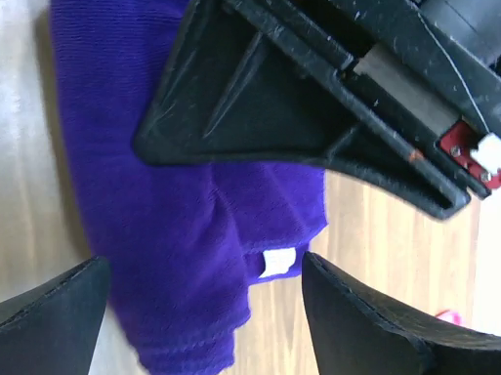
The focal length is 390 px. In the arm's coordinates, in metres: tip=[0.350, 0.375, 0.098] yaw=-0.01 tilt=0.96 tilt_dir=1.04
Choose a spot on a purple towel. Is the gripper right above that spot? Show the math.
Purple towel: pixel (184, 233)
Where the gripper would land: (183, 258)
Gap right in the picture: about 0.001 m
Gap up in the picture: about 0.010 m
Picture right, in the arm's axes = (cos(yaw), sin(yaw)) = (cos(-0.01), sin(-0.01)) = (1.000, -0.010)
Picture up, in the arm's axes = (-sin(yaw), cos(yaw)) = (0.010, 1.000)
Move = gap right * picture right + gap up * picture up = 0.001 * (1.000, -0.010) + 0.010 * (0.010, 1.000) = (0.001, 0.010) m
Target = tip + move = (0.350, 0.375) + (0.001, 0.010) = (0.351, 0.385) m
Distance to move = sqrt(0.001^2 + 0.010^2) = 0.010 m
Lined up (within 0.02 m)? 0.010 < 0.02, so yes
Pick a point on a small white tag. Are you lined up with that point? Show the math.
Small white tag: pixel (279, 260)
Where the gripper would land: (183, 258)
Gap right in the picture: about 0.089 m
Gap up in the picture: about -0.018 m
Picture right, in the arm's axes = (cos(yaw), sin(yaw)) = (cos(-0.01), sin(-0.01)) = (1.000, -0.010)
Picture up, in the arm's axes = (-sin(yaw), cos(yaw)) = (0.010, 1.000)
Move = gap right * picture right + gap up * picture up = 0.089 * (1.000, -0.010) + (-0.018) * (0.010, 1.000) = (0.089, -0.019) m
Target = tip + move = (0.350, 0.375) + (0.089, -0.019) = (0.439, 0.356) m
Distance to move = sqrt(0.089^2 + (-0.019)^2) = 0.091 m
Lined up (within 0.02 m)? 0.091 >= 0.02, so no
